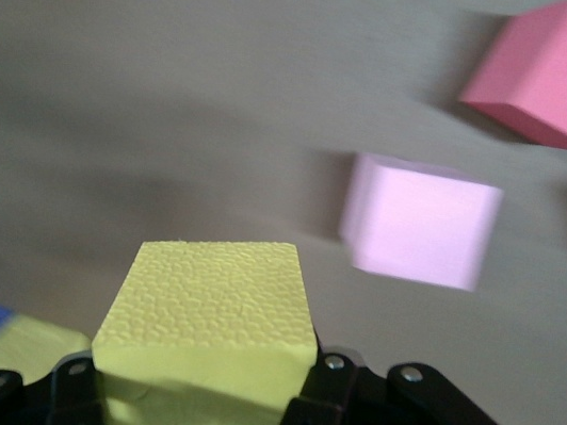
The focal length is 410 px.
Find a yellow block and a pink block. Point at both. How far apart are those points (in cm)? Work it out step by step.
Yellow block: pixel (205, 340), depth ≈ 10.5 cm
Pink block: pixel (418, 219), depth ≈ 21.8 cm
Difference across the image ≈ 10.4 cm
Depth difference = 21.8 - 10.5 = 11.3 cm
Distance = √(difference across the image² + depth difference²) = √(10.4² + 11.3²) = 15.4 cm
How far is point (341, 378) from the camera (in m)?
0.105
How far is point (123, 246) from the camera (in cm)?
30.4
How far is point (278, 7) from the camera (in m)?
0.262
